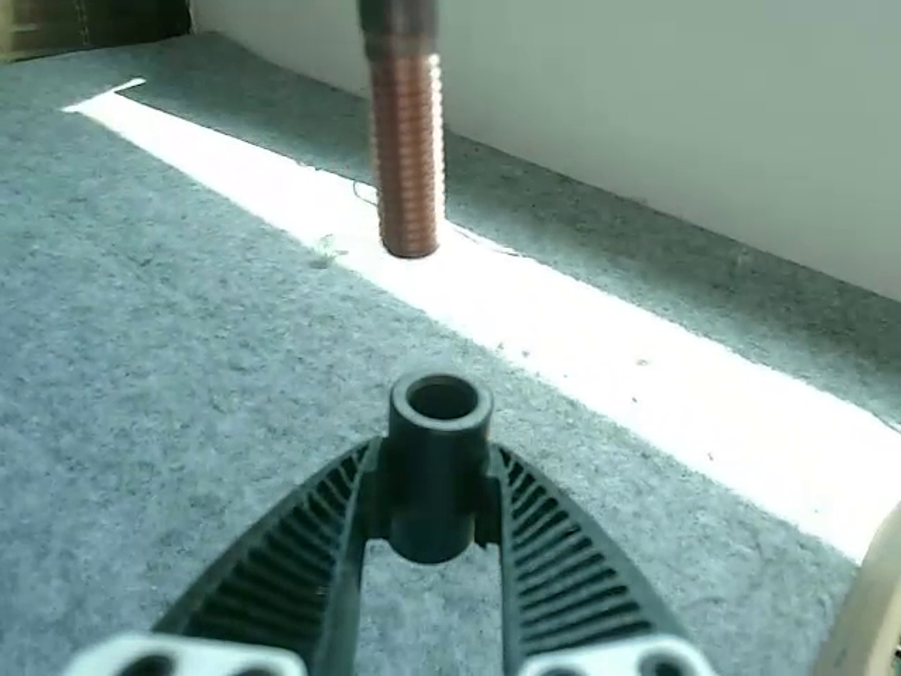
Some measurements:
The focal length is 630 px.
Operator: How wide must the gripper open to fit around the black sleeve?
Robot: 1.8 cm
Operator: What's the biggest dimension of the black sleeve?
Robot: 3.7 cm
